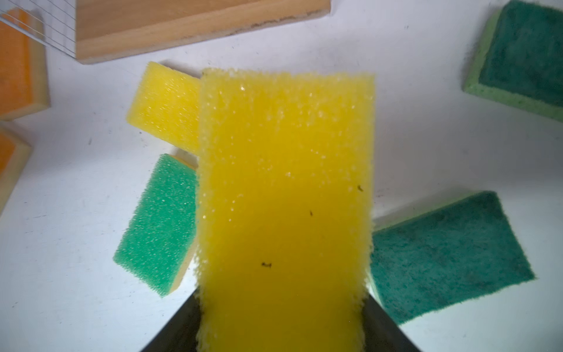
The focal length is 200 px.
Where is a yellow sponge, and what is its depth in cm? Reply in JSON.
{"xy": [163, 111], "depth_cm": 20.4}
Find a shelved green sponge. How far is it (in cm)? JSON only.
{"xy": [515, 76], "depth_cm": 16.0}
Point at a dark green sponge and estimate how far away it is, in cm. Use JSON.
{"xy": [450, 255], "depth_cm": 15.9}
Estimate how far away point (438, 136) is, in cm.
18.4
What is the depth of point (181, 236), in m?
0.192
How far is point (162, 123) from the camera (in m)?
0.204
